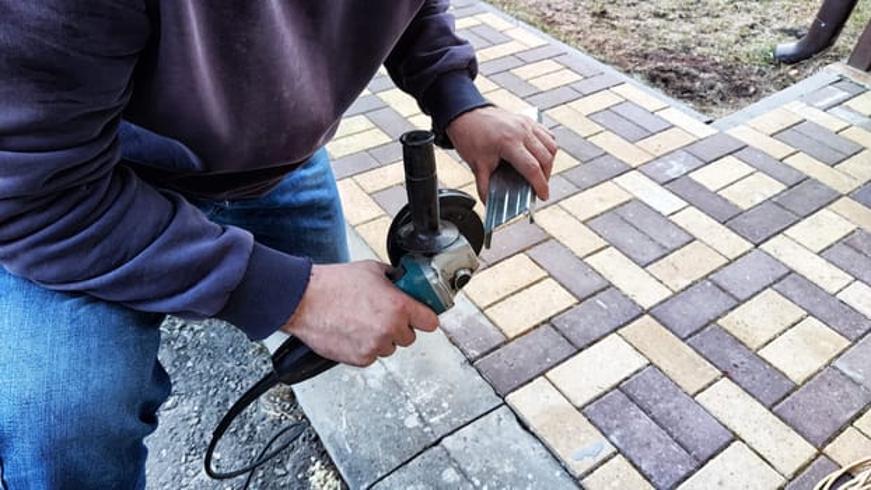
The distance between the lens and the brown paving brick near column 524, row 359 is 5.0 ft.
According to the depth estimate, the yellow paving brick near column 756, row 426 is 4.7 ft from the camera.
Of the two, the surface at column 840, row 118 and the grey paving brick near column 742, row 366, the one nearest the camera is the grey paving brick near column 742, row 366.
